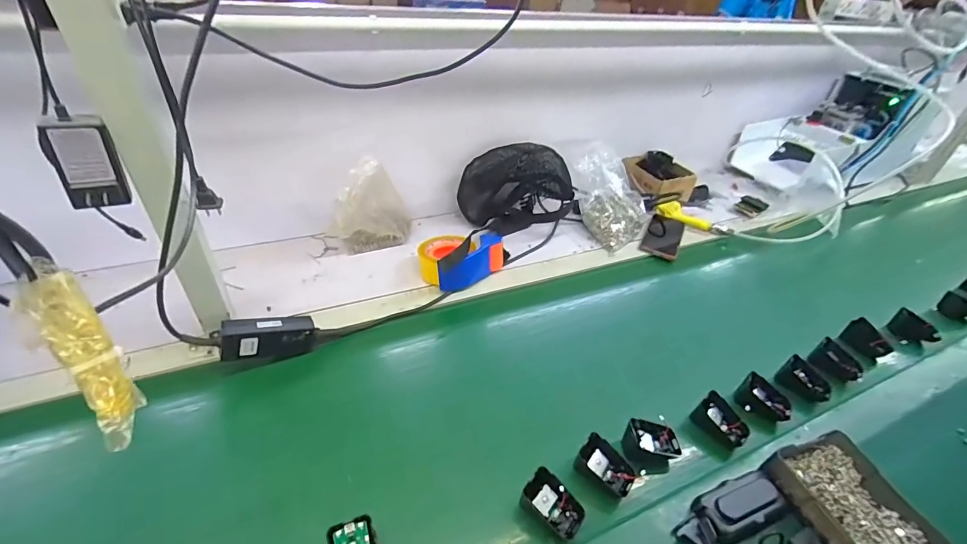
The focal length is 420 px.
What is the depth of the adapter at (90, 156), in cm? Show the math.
Edge pixels: (69, 115), (103, 206)
True size ~ 9.4 cm
Size in pixels = sqrt((103 - 69)**2 + (206 - 115)**2) = 97 px
Distance = focal length * true size / size in pixels = 420 * 9.4 / 97 = 40.7 cm
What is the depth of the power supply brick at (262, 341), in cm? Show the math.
Edge pixels: (220, 341), (316, 336)
True size ~ 13.4 cm
Size in pixels = sqrt((316 - 220)**2 + (341 - 336)**2) = 96 px
Distance = focal length * true size / size in pixels = 420 * 13.4 / 96 = 58.6 cm
